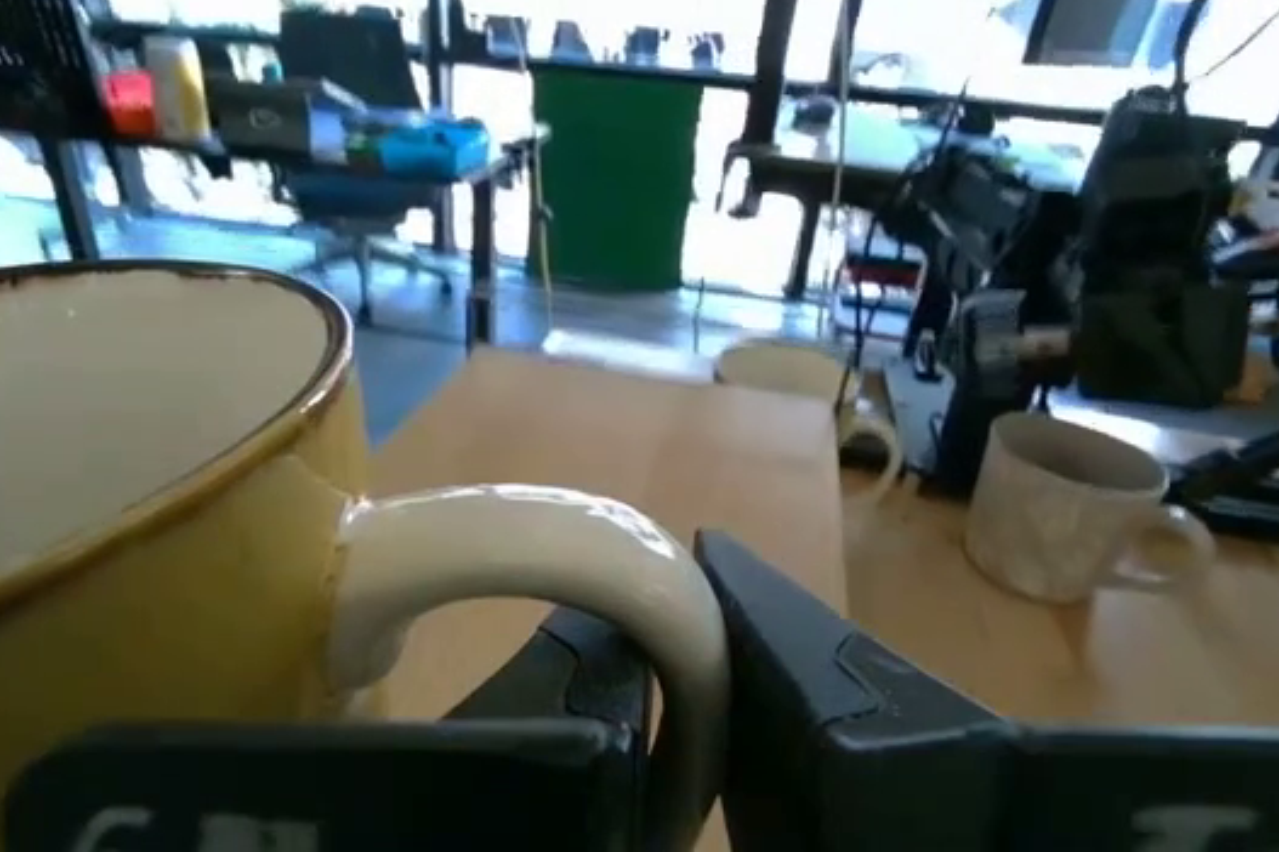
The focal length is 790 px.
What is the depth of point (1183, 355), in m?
0.387
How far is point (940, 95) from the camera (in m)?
2.996
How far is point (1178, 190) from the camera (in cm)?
40.0
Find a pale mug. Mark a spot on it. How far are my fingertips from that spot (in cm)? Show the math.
Where the fingertips would meet: at (667, 560), depth ≈ 11.0 cm
Pale mug: at (1069, 503), depth ≈ 47.4 cm
Forward = object depth − fingertip depth = 47.4 − 11.0 = 36.4 cm
Right of the fingertips ≈ 27.9 cm
Down from the fingertips ≈ 3.0 cm
Straight-line distance = √(forward² + right² + down²) = √(36.4² + 27.9² + 3.0²) = 46.0 cm
